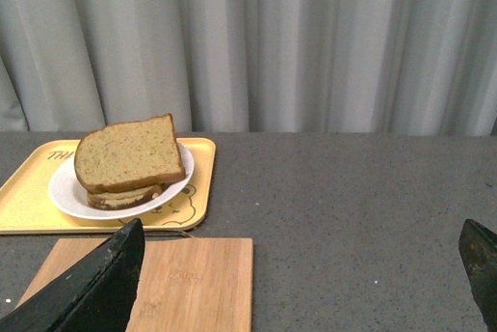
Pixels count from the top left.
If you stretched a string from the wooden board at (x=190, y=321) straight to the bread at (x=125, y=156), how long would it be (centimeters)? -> 24.0
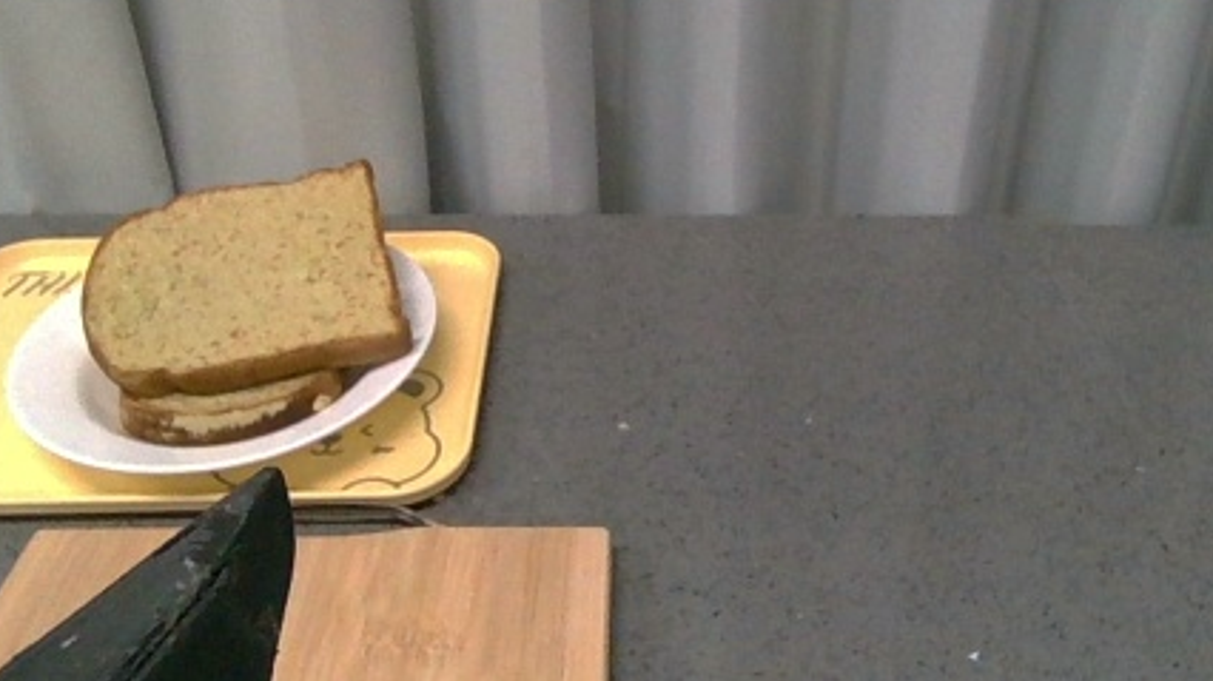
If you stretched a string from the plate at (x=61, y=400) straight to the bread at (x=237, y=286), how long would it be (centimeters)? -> 10.0
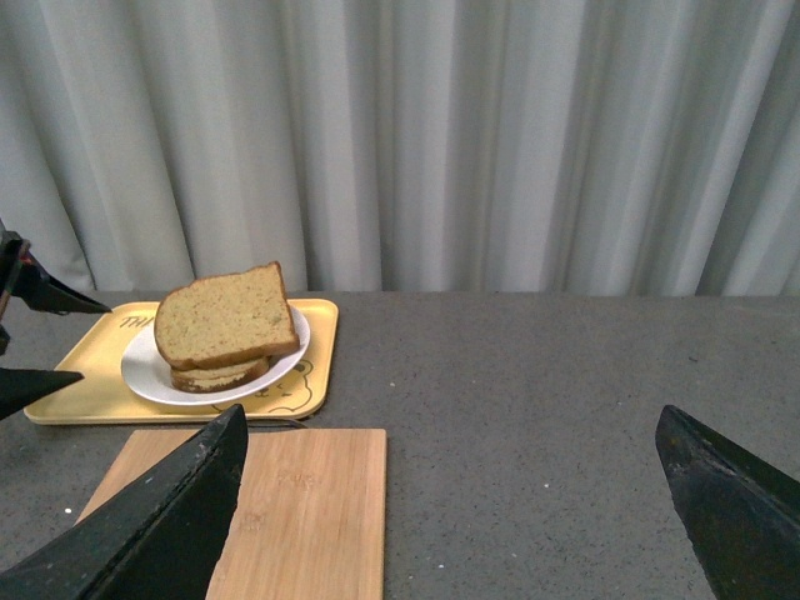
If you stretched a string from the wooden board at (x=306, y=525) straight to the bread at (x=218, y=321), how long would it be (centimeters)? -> 23.4
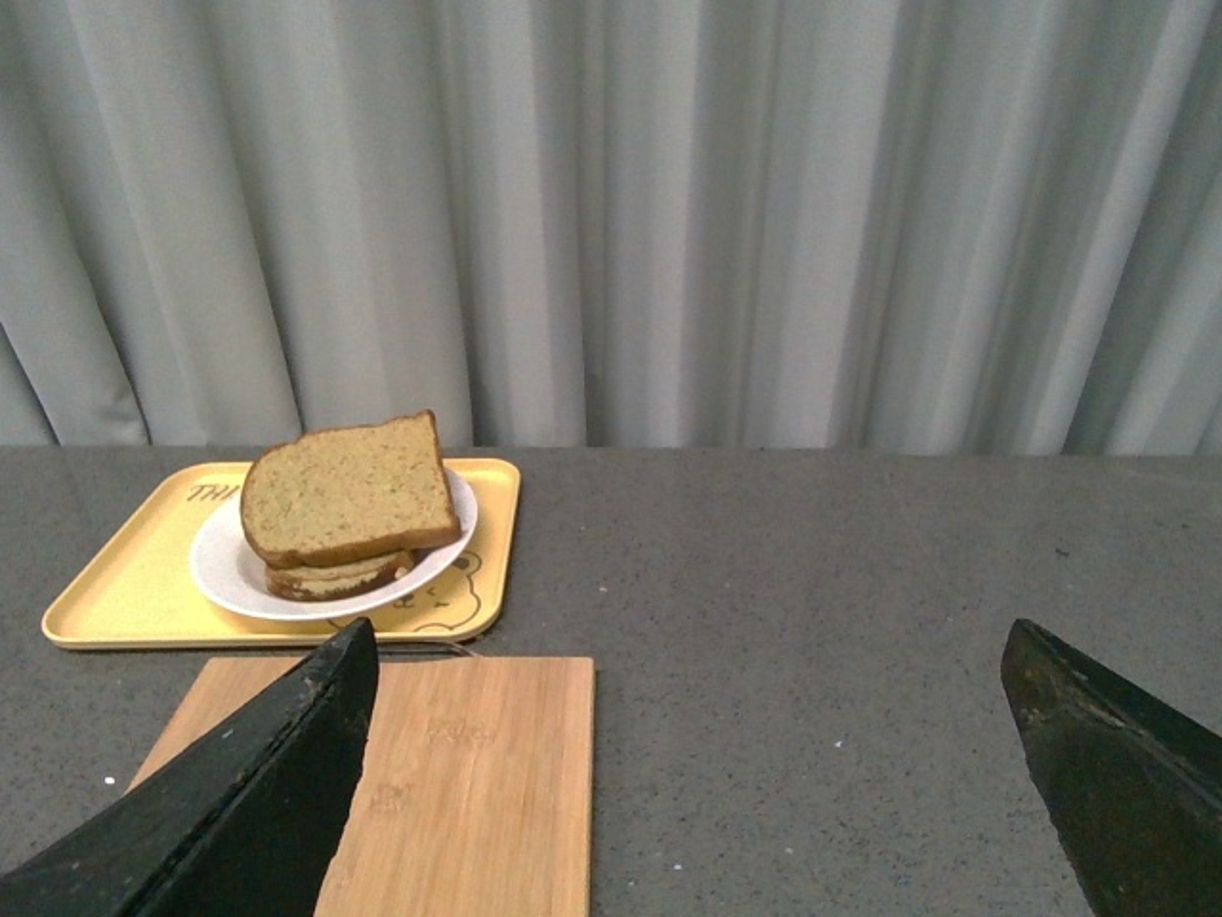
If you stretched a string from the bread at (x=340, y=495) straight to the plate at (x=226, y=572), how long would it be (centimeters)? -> 9.7
